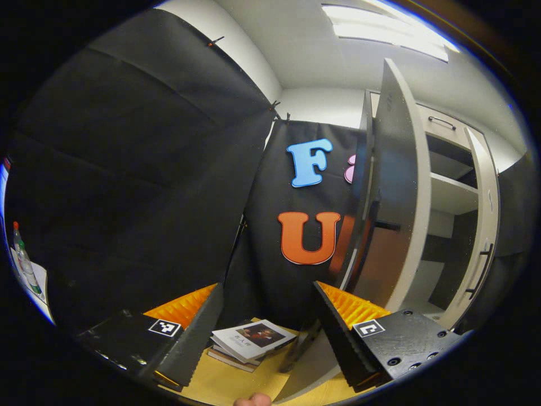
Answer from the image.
### Give me the depth of the surface at [160, 212]. (in centimeters)
57.0

### Does the surface at [260, 295] appear closer to the camera than the surface at [160, 245] in this picture? Reply YES or NO.
NO

### Who's farther from the camera here, the surface at [213, 152] or the surface at [328, 140]?
surface at [328, 140]

### which of the surface at [267, 195] and the surface at [171, 314] does the camera see from farther away
surface at [267, 195]

### For the log: distance between the surface at [160, 212] and the surface at [328, 140] in centimeters?
102.3

